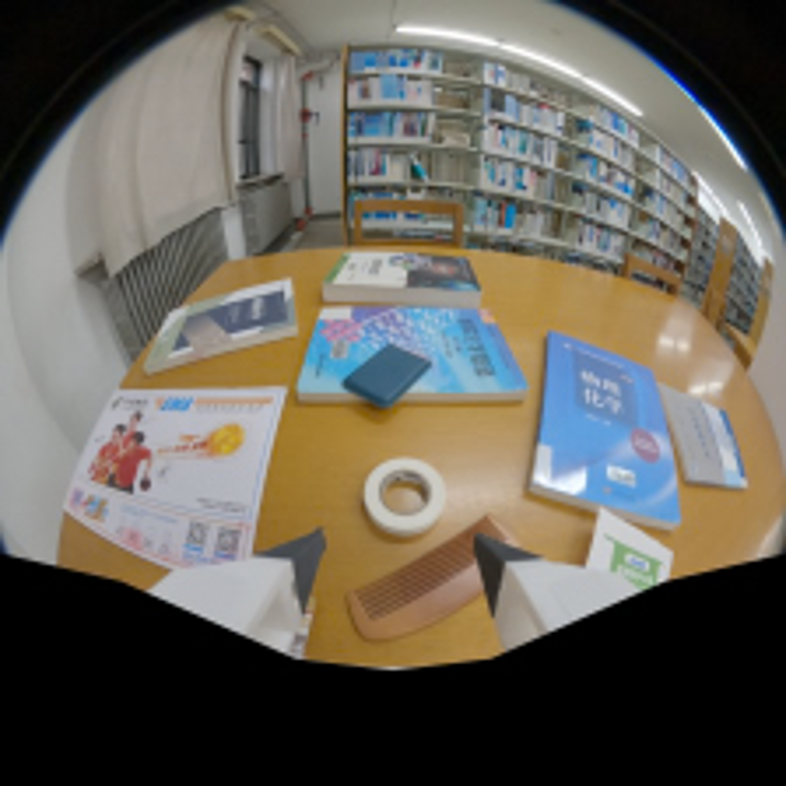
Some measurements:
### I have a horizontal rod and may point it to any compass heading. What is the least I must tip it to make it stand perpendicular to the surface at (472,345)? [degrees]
88°.

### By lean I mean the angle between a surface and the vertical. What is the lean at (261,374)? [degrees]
90°.

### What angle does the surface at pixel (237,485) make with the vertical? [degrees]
88°.

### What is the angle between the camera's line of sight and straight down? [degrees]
44°.

